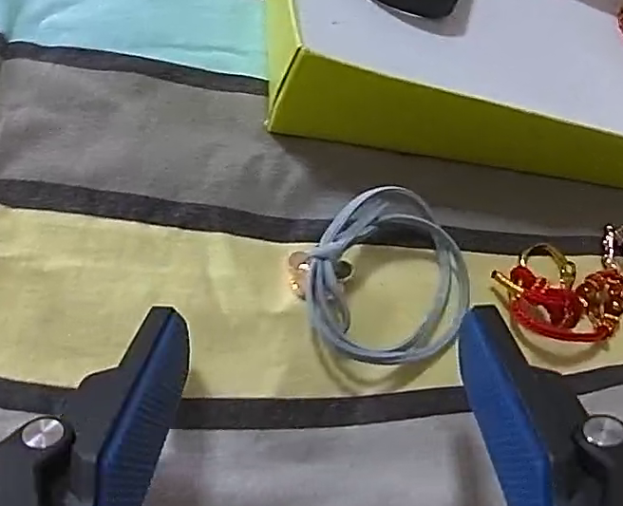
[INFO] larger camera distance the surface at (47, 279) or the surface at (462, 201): the surface at (462, 201)
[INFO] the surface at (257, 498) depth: 0.128 meters
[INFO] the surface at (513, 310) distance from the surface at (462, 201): 0.041 meters
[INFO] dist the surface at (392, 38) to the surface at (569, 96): 0.092 meters
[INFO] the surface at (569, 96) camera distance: 0.241 meters
